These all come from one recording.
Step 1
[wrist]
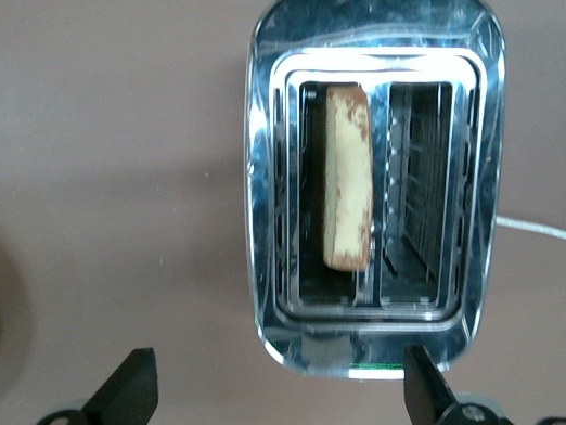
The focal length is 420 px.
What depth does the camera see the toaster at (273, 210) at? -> 25.9 cm.
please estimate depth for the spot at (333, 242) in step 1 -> 22.1 cm.
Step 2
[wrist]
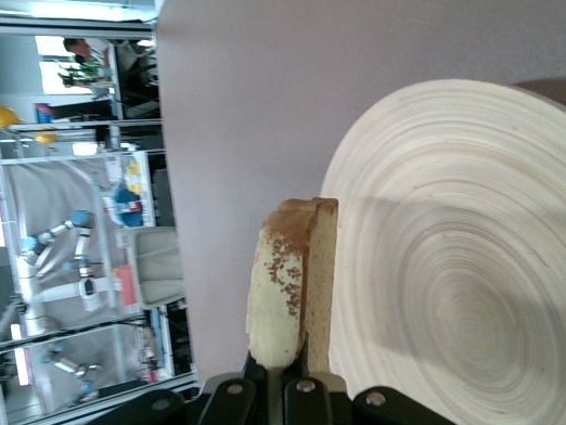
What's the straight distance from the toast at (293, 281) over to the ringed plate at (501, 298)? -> 14.3 cm.
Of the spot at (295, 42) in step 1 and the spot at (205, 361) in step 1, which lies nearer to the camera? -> The spot at (295, 42) in step 1.
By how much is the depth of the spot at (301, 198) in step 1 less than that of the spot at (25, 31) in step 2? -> 96.8 cm.
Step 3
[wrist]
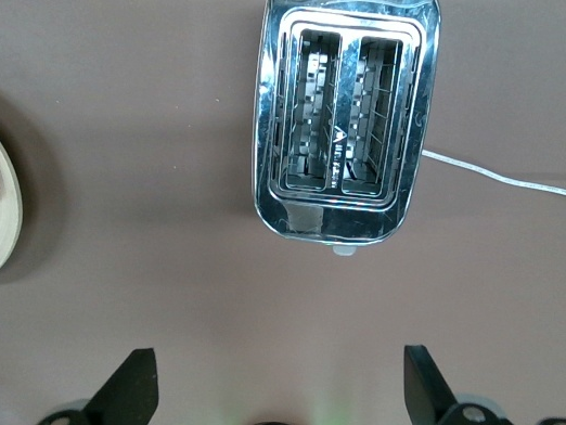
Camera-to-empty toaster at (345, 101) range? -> 36.9 cm.
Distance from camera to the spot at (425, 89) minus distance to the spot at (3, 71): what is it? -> -19.4 cm.
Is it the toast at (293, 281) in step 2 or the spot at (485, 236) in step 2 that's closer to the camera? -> The toast at (293, 281) in step 2.
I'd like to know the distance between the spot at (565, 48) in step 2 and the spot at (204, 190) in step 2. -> 84.2 cm.
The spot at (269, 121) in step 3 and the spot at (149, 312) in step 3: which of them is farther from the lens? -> The spot at (149, 312) in step 3.
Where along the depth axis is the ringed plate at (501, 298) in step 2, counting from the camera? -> 22.6 cm.
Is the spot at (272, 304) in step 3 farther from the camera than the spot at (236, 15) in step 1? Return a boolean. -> True
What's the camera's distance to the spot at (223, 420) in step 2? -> 10.4 cm.
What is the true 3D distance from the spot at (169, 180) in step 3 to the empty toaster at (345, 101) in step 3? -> 30.7 cm.
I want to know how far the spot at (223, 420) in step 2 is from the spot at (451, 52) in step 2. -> 24.9 cm.
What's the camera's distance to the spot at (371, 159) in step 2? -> 29.3 cm.
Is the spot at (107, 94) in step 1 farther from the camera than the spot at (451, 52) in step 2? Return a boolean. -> True
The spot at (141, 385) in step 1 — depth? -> 14.0 cm.
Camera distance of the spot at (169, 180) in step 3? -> 58.6 cm.
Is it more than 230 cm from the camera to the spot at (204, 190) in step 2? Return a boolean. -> False
